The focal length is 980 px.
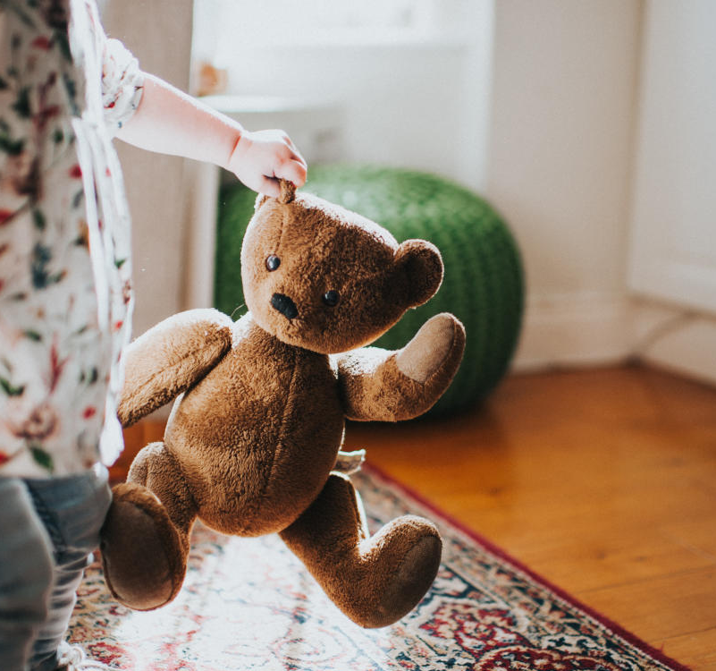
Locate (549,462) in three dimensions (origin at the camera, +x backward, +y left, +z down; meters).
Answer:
(-1.47, -0.28, 0.19)

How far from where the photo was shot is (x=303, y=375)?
2.56ft

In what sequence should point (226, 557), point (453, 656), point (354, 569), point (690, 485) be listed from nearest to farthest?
point (354, 569) < point (453, 656) < point (226, 557) < point (690, 485)

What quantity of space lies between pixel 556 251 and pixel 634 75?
38cm

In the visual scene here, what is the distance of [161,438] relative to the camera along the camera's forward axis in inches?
31.8

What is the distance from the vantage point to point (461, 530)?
1.20 m

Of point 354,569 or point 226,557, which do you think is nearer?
point 354,569

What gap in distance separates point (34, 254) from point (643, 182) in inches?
62.8

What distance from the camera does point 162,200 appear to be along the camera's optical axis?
1.12m

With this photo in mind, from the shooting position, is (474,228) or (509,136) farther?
(509,136)

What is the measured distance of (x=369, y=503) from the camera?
1.26 metres

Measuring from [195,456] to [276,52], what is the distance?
48.7 inches

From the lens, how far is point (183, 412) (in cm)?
78

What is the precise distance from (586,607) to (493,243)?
716 millimetres

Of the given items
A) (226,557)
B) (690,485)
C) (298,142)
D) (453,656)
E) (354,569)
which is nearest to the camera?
(354,569)

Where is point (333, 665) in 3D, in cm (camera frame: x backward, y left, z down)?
(-90, 2, 30)

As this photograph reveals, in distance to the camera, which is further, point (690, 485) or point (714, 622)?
point (690, 485)

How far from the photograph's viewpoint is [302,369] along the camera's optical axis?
781mm

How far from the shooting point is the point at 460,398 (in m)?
1.58

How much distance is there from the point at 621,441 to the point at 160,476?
100 cm

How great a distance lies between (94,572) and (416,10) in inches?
52.7

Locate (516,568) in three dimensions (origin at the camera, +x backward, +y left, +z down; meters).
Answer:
(-1.11, -0.18, 0.26)

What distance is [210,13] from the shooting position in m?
1.65
